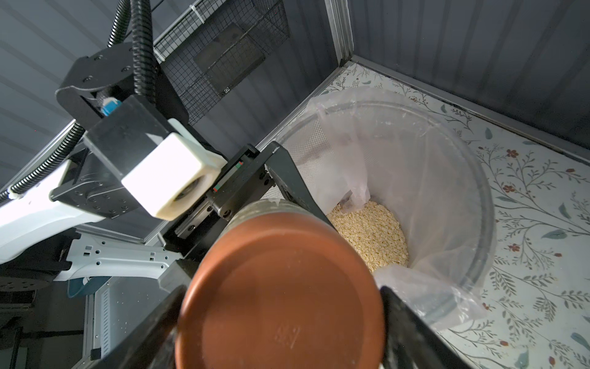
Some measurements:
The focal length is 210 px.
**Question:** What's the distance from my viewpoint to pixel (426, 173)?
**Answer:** Around 26.8 centimeters

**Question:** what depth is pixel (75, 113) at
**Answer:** Around 15.4 centimeters

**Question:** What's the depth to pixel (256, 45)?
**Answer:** Around 47.2 centimeters

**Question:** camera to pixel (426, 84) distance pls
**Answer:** Around 57.2 centimeters

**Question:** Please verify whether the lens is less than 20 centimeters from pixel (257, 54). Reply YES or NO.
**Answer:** NO

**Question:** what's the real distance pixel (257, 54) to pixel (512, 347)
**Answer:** Around 67.9 centimeters

